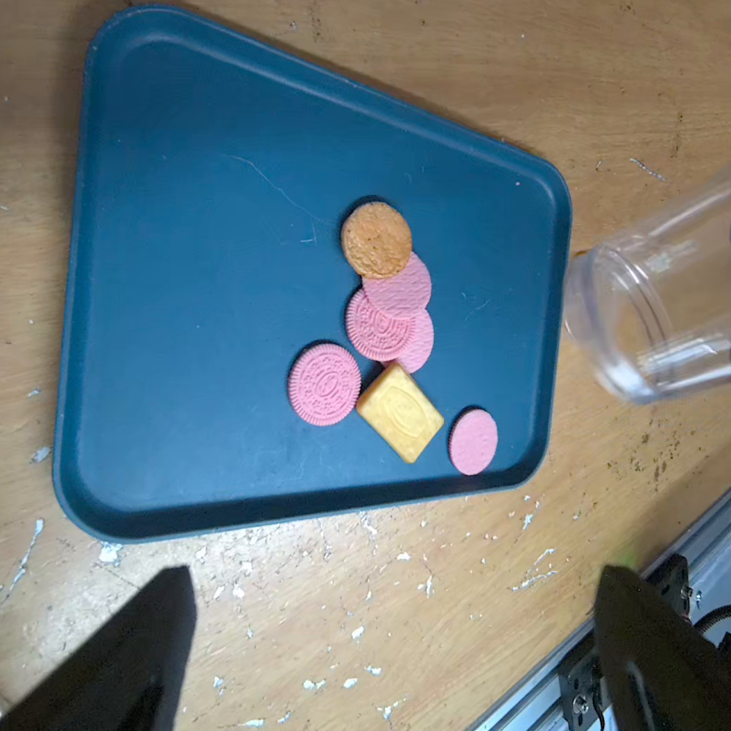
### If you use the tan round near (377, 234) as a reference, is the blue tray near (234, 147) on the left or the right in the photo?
Left.

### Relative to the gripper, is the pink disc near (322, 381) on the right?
No.

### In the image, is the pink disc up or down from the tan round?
Down.

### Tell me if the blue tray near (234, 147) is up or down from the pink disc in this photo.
Up.

